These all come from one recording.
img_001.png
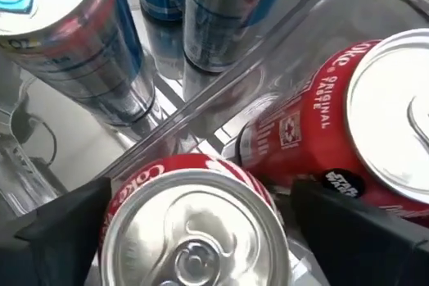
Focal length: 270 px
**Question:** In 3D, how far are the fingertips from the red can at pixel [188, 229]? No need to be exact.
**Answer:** My estimate: 35 millimeters.

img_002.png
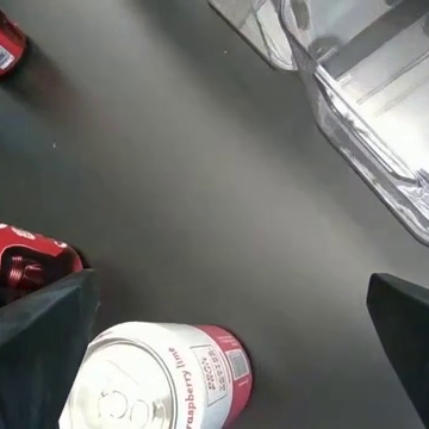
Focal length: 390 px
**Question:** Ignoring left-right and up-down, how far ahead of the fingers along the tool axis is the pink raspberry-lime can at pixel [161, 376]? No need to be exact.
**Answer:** 29 millimeters or so.

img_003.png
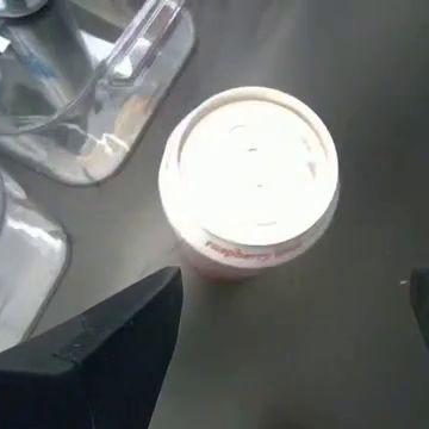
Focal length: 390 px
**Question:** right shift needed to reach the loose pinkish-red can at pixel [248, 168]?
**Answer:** No

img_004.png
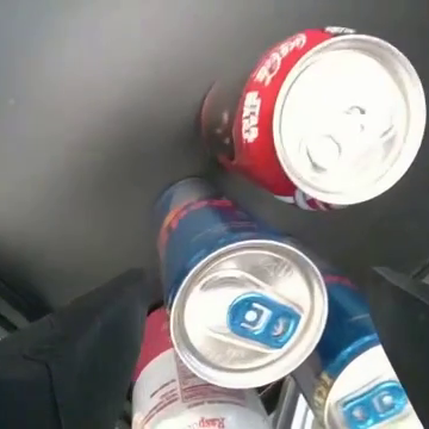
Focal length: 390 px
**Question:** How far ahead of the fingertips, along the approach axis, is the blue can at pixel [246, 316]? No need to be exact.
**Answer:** About 11 millimeters.

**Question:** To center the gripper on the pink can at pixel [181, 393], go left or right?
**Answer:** For the pink can at pixel [181, 393], it's left.

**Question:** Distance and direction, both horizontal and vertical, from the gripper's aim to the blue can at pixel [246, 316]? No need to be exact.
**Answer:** 2 millimeters left and 17 millimeters down in the end effector's frame.

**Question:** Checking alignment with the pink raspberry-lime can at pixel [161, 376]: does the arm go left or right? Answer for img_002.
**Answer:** Left, I think.

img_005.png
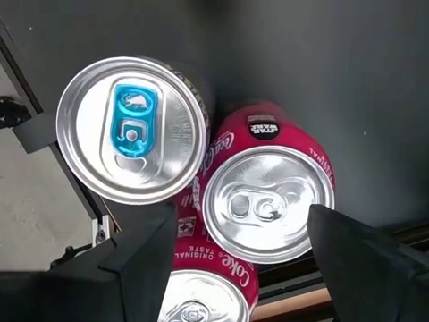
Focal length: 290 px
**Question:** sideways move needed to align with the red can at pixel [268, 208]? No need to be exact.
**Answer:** 12 millimeters right, roughly.

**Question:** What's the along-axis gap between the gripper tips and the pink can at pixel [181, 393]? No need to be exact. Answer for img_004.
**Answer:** About 32 millimeters, forward only.

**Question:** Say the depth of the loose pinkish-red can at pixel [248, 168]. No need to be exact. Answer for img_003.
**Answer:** That's 127 millimeters.

